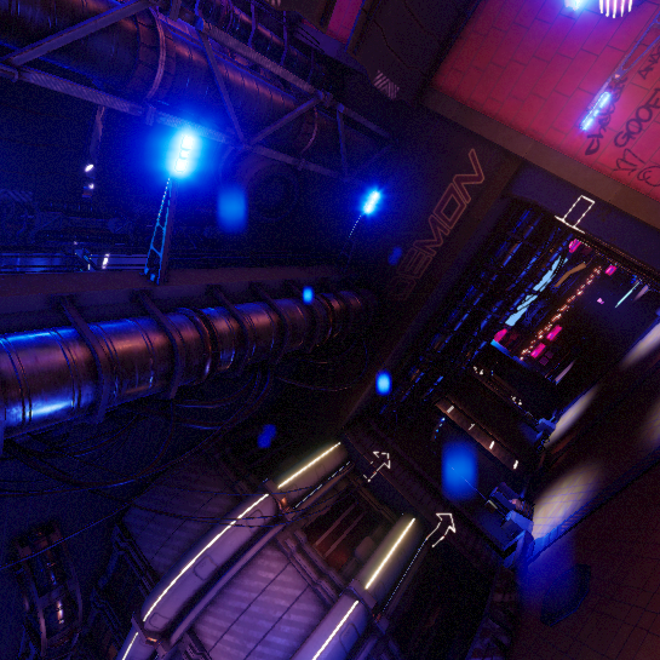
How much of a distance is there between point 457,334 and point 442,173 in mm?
7721

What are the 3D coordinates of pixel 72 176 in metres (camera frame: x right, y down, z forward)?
(-8.19, -4.89, 12.62)

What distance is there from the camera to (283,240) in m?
19.3

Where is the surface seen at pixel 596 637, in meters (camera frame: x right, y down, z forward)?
(6.44, 7.43, 9.11)

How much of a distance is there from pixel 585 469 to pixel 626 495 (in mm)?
5136

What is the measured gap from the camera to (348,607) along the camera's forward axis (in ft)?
41.5

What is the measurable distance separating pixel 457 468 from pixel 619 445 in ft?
25.9

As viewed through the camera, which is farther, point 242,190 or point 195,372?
point 242,190

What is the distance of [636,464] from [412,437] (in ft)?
34.3

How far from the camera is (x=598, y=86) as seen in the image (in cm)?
968

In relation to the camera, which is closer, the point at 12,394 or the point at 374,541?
the point at 12,394

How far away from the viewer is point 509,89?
35.4 feet

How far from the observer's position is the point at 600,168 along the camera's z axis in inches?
390

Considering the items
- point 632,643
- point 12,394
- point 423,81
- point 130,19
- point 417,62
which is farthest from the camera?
point 423,81

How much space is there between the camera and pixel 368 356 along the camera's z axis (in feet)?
51.1

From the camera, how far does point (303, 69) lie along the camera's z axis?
14.4 meters

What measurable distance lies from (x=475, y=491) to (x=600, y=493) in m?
5.70

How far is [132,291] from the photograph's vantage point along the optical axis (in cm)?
849

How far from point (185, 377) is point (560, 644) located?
1193 centimetres

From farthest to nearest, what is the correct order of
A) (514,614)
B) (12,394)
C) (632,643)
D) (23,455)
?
(514,614) → (632,643) → (23,455) → (12,394)

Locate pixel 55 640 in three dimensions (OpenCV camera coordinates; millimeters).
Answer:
(-8254, 9338, 11823)

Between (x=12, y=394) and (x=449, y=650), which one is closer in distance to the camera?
(x=12, y=394)

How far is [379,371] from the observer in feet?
54.9
